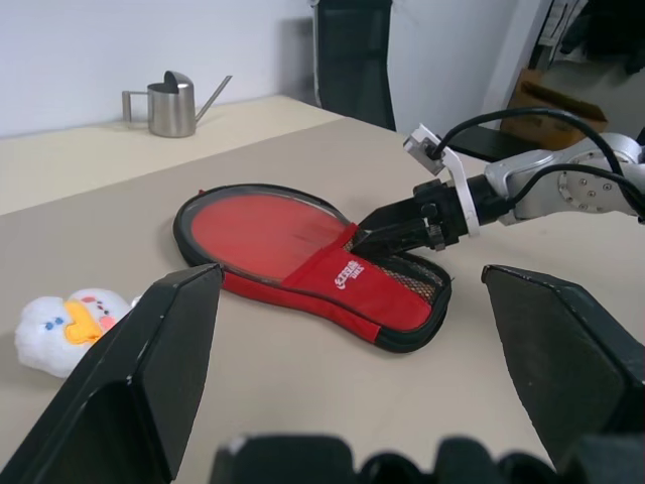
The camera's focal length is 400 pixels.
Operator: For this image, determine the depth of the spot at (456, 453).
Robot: 5.0cm.
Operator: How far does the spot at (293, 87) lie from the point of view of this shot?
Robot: 103.9cm.
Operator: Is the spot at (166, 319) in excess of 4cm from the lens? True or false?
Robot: True.
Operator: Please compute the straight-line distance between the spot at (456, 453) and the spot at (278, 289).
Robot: 28.3cm.
